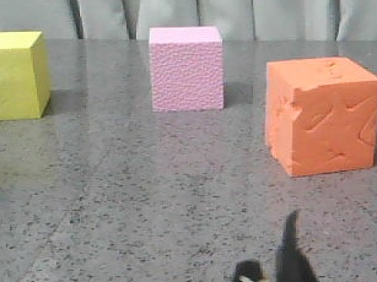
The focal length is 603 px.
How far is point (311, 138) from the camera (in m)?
0.386
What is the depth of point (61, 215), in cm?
34.9
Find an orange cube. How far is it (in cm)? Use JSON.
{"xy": [324, 115], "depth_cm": 38.2}
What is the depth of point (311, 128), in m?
0.383
